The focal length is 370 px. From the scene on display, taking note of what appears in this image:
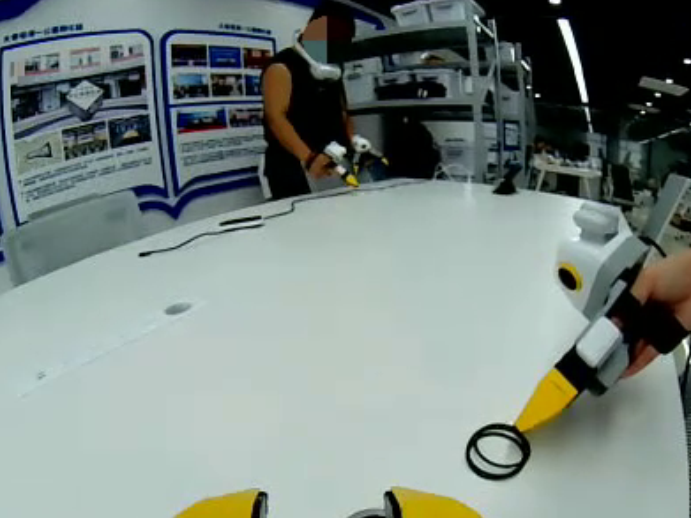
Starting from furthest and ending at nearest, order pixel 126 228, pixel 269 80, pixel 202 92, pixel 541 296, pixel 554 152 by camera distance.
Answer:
pixel 554 152, pixel 202 92, pixel 269 80, pixel 126 228, pixel 541 296

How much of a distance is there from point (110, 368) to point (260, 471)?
23.5 centimetres

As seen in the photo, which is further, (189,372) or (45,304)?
(45,304)

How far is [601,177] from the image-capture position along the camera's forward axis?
503.4 centimetres

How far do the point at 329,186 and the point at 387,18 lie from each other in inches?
121.82

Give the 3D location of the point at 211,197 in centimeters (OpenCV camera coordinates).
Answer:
(-89.1, -43.8, 239.0)

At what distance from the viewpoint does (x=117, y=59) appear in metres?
1.639

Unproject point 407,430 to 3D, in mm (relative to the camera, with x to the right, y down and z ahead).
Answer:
(47, 123, 249)

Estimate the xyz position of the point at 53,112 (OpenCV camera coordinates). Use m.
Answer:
(-1.490, -0.859, 1.424)

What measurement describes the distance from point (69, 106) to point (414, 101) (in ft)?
6.796

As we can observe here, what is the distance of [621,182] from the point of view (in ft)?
15.382

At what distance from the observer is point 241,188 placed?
256.5 cm

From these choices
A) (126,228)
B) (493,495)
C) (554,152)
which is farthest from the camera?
(554,152)

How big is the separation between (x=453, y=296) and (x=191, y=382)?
13.08 inches

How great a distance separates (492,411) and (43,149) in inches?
84.99

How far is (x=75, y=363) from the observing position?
344 millimetres

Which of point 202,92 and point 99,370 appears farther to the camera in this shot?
point 202,92

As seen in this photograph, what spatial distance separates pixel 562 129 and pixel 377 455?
22.674ft

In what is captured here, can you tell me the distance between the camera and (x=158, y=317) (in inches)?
17.83

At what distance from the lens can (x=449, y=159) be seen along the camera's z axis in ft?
8.314

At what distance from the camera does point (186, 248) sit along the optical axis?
798 mm

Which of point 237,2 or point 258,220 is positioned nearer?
point 258,220

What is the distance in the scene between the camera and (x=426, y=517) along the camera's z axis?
0.078m
